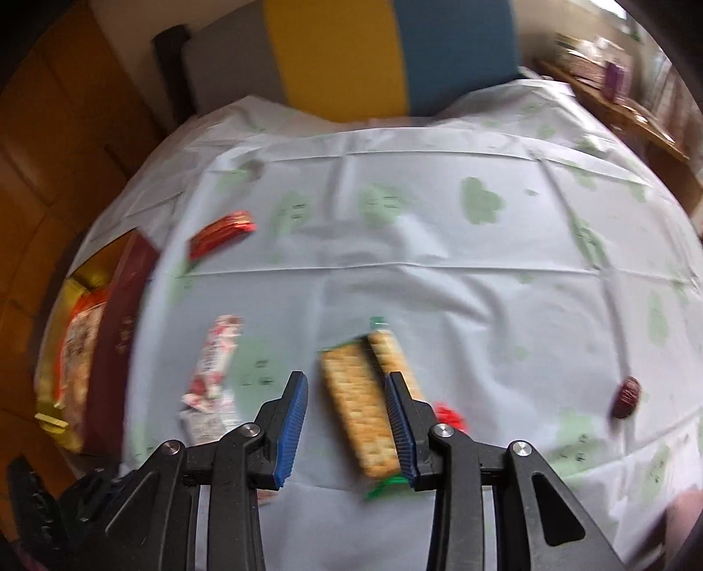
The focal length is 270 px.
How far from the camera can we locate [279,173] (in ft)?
0.936

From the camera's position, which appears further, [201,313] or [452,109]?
[452,109]

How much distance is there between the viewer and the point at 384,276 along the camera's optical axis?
201 mm

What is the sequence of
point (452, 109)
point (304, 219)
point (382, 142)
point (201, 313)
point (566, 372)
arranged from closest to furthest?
1. point (566, 372)
2. point (201, 313)
3. point (304, 219)
4. point (382, 142)
5. point (452, 109)

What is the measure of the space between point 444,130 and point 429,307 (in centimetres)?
26.1

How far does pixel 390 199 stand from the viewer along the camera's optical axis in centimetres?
23.7

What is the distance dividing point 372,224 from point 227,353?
0.529 ft

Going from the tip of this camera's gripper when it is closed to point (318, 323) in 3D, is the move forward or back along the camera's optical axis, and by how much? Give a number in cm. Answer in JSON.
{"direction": "forward", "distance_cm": 6.6}

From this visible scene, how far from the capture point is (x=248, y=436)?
72 mm

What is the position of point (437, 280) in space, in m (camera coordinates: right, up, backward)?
(0.069, 0.019, -0.192)

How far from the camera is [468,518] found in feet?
0.131

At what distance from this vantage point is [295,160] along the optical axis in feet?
0.965

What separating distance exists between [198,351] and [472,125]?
681 mm

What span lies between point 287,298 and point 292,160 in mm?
194

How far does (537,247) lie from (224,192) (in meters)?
0.351

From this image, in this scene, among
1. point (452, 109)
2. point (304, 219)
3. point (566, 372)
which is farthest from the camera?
point (452, 109)

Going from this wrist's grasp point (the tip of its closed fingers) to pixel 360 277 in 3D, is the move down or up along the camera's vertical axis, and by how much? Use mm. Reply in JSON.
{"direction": "up", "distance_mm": 59}

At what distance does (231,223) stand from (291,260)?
85 millimetres

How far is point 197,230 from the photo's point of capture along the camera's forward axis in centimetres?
27.1

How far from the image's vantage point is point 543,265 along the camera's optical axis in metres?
0.178

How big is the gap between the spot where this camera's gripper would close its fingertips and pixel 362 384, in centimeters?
2.6

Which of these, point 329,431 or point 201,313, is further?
point 201,313

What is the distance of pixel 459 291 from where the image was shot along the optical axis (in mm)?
185

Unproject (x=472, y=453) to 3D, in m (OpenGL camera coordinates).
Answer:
(0.036, -0.042, -0.062)

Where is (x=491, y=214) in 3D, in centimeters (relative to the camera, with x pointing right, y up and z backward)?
(13.3, 8.4, -21.0)

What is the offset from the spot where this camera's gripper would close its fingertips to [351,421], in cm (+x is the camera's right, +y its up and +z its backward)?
(0.2, -2.9, -1.5)
